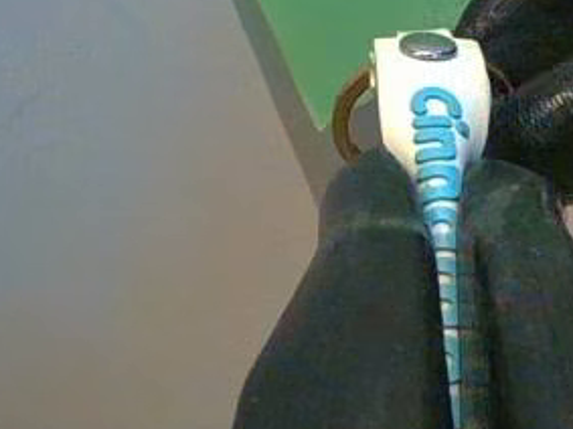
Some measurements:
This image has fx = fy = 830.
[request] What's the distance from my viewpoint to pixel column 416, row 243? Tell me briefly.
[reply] It's roughly 75 millimeters from the lens.
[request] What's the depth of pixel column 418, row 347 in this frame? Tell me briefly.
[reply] It's roughly 64 millimeters from the lens.
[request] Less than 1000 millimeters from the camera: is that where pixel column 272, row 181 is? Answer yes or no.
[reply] Yes
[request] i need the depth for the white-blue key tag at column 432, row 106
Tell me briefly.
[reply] 93 millimeters.
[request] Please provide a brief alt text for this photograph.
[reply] Black gripper holding a lettered key tag
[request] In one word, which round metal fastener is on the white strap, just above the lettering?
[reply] Snap
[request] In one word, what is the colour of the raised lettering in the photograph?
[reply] Blue
